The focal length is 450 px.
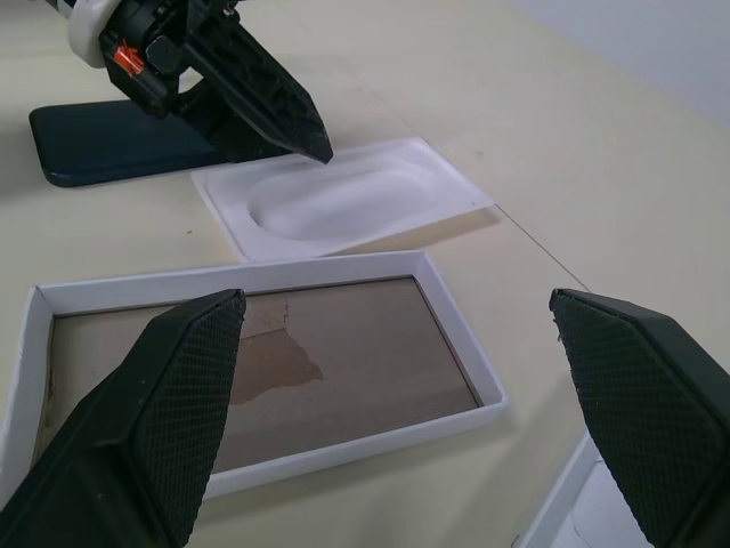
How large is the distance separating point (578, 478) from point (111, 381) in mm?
174

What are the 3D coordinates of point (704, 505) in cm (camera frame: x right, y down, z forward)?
(4.7, 3.1, 6.0)

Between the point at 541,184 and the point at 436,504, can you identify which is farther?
the point at 541,184

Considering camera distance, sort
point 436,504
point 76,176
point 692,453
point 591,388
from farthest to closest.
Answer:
point 76,176, point 436,504, point 591,388, point 692,453

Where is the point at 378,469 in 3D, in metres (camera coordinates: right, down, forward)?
(0.007, 0.072, 0.164)

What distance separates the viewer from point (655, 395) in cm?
6.7

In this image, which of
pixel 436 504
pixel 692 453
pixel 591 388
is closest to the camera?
pixel 692 453

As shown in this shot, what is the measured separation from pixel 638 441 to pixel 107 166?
0.897 ft

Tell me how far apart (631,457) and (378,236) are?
7.61 inches

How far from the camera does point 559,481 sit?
6.72 inches

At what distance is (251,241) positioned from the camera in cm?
23.4

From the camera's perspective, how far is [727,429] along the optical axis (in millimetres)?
57

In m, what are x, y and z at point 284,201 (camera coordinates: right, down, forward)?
(-0.043, -0.042, 0.262)

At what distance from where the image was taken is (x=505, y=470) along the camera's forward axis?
6.75 inches

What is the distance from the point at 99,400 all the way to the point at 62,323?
15.1 cm

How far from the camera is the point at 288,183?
0.275 metres

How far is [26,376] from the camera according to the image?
161 millimetres

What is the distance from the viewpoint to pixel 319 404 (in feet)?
0.595

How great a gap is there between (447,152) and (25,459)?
30.4 cm

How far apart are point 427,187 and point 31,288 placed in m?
0.225

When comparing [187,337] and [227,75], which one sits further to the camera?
[227,75]

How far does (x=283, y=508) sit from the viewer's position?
148 millimetres
